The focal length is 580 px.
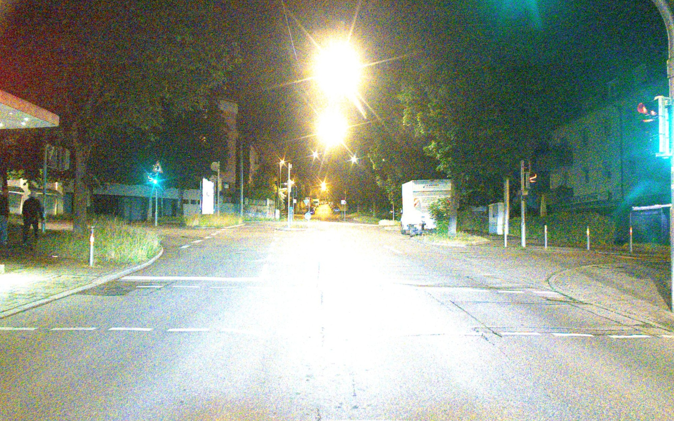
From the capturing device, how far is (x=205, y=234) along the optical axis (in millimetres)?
30123

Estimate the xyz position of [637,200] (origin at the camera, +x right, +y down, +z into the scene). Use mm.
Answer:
(17614, -542, 34224)

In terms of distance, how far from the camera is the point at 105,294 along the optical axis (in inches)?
410

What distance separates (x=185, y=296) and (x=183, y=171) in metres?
40.0

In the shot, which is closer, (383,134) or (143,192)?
(383,134)

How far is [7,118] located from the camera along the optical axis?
11.0 meters

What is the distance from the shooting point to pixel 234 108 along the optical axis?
73.0 metres

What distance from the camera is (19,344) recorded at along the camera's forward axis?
6609 mm

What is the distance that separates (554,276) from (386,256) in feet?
22.1

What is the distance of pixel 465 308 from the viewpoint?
9.25m

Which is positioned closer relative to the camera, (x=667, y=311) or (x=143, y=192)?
(x=667, y=311)

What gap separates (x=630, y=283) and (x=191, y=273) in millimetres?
9641

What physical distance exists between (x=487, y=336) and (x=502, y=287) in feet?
16.4

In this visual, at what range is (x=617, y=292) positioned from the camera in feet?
36.0

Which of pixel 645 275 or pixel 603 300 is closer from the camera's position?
pixel 603 300

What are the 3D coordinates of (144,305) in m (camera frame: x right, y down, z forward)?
(-3.02, 1.42, 9.18)

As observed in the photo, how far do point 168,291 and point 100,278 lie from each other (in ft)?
6.92

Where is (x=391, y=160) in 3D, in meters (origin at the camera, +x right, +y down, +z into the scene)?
(4.15, -3.62, 44.50)

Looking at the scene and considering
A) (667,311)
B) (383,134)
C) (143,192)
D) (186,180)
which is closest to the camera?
(667,311)

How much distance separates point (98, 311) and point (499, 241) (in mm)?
21373

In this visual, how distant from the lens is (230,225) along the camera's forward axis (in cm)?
4011

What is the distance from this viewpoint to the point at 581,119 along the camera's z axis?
42.5 m

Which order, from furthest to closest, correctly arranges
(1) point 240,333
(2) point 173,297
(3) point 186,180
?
(3) point 186,180 → (2) point 173,297 → (1) point 240,333
